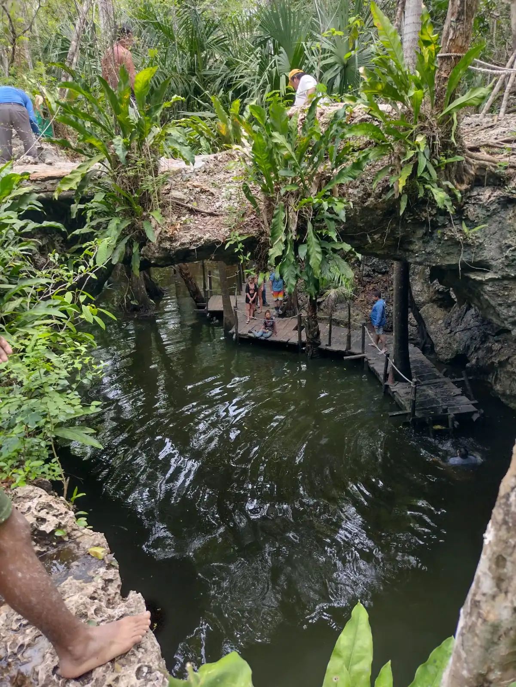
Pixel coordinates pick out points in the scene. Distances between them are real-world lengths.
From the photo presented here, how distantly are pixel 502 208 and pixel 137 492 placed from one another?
6.58 metres

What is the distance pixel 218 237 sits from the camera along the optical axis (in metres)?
6.29

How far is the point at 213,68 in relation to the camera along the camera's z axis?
10.3 meters

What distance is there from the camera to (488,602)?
35.8 inches

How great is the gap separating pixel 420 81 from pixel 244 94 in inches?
242

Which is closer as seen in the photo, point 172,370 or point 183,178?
point 183,178

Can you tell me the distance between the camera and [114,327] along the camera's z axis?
1378 centimetres

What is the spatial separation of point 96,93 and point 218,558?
7.32 m

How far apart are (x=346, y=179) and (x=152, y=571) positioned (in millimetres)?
5423

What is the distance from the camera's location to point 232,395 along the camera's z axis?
31.8 ft

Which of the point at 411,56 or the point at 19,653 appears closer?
the point at 19,653

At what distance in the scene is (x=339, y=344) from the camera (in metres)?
11.6

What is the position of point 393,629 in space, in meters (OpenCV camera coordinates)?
(1.44, 3.03, 4.60)

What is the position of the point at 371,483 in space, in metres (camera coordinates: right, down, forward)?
(1.75, 2.15, 6.68)

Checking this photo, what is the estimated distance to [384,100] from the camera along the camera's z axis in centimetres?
633

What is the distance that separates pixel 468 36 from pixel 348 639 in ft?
20.4

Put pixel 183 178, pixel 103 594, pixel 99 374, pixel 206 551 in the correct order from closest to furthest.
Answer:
pixel 103 594 < pixel 99 374 < pixel 206 551 < pixel 183 178

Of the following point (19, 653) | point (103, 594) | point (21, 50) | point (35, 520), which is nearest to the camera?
point (19, 653)

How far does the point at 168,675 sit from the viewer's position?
1.86 metres

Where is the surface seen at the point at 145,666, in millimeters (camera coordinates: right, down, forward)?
(-534, 1527, 2051)

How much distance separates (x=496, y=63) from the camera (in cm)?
913

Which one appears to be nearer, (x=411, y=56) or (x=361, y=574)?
(x=361, y=574)

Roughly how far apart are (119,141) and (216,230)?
1.69 m
